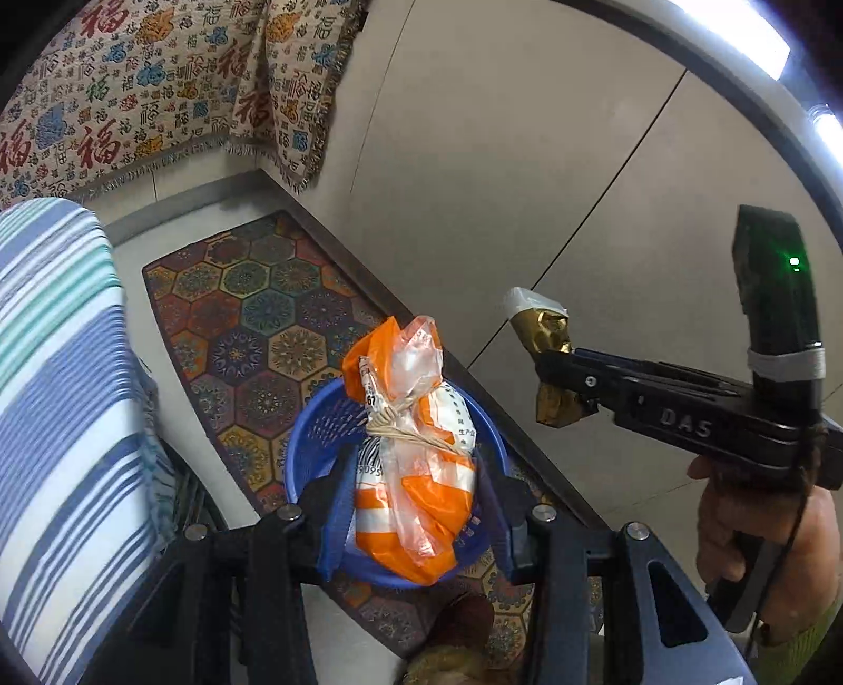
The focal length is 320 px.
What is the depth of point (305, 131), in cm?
52.8
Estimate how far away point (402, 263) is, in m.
0.602
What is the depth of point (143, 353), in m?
0.428
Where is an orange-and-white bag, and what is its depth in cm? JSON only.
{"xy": [414, 496], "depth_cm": 9.6}
